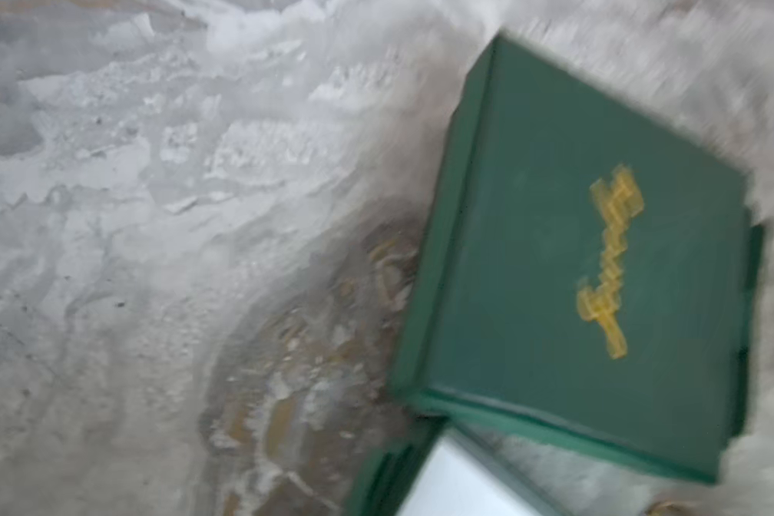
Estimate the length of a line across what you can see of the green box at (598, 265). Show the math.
True size: about 8.2 cm
Edge pixels: (552, 442), (639, 112)
Size in pixels = sqrt((639 - 552)^2 + (442 - 112)^2) = 341 px
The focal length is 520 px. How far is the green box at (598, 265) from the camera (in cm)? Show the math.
Distance from the camera = focal length * true size / size in pixels = 520 * 8.2 / 341 = 12.5 cm
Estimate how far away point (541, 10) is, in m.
0.175
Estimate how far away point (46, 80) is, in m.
0.120
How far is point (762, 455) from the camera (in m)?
0.181
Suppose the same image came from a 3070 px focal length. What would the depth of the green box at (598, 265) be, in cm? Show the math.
Distance from the camera = focal length * true size / size in pixels = 3070 * 8.2 / 341 = 73.8 cm
